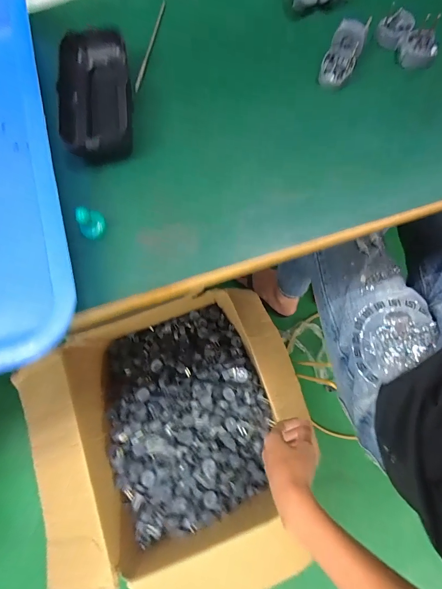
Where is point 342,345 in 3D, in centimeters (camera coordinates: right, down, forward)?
(15.5, 6.4, 39.9)

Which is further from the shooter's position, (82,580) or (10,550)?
(10,550)

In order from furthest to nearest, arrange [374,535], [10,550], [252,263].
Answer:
[10,550] > [374,535] > [252,263]

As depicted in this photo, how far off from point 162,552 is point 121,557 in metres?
0.08

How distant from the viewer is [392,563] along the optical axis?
72.1 centimetres

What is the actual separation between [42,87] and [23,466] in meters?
1.11

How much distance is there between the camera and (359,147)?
0.46 m

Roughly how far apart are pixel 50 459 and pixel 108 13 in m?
0.77

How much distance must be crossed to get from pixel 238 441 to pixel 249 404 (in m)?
0.08

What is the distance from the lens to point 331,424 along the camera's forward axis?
0.88 meters

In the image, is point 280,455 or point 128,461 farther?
point 128,461

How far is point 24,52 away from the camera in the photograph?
0.798 ft

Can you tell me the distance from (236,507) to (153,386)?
32.0cm

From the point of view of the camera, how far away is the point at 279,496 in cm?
37.7

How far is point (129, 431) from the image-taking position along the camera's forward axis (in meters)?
0.75

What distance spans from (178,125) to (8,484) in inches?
43.16

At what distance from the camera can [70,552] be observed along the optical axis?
26.33 inches

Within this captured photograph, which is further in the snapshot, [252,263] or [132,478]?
[132,478]

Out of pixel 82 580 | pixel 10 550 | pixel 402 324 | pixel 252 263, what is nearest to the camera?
pixel 252 263

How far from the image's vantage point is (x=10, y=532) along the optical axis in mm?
908

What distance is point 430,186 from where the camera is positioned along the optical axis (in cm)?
53.5

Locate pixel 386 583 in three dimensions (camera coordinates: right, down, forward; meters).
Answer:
(0.156, 0.270, 0.305)

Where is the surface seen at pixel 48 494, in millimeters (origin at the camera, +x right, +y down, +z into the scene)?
(-363, 421, 696)
